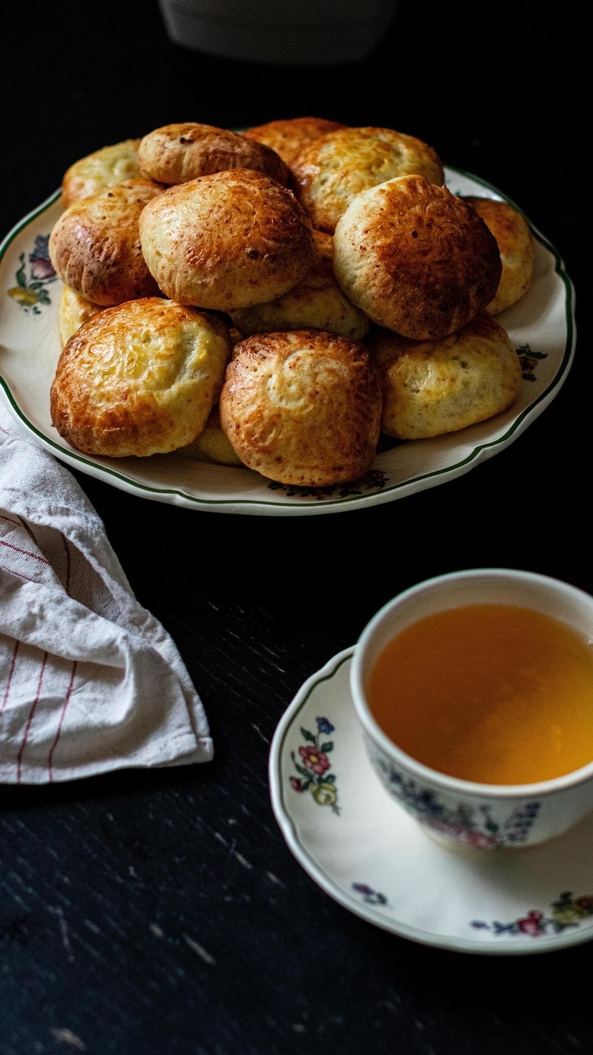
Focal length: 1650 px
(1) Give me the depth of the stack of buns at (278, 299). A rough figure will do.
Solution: 0.74 m
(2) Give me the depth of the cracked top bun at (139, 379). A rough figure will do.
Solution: 0.72 m
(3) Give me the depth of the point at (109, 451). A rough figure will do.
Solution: 0.72 m
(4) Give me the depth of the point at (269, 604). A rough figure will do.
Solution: 0.71 m
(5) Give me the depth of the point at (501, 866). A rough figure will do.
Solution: 0.58 m
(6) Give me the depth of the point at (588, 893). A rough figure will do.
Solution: 0.57 m
